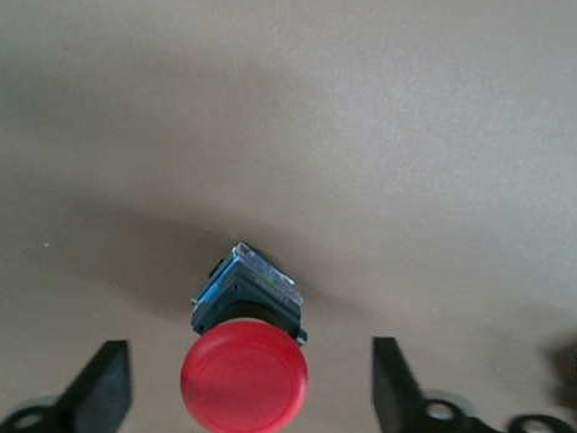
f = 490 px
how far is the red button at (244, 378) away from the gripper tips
24 millimeters in a straight line.
